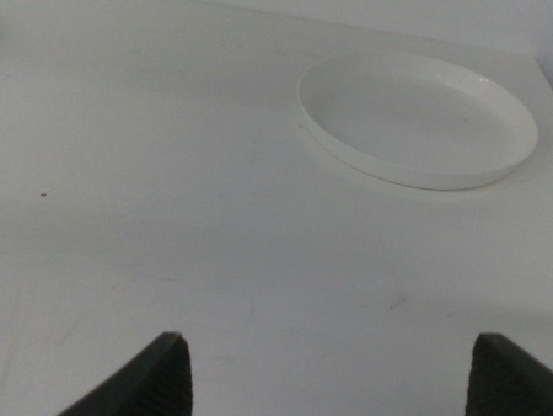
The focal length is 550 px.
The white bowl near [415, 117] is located 35.8 cm from the end effector's fingertips.
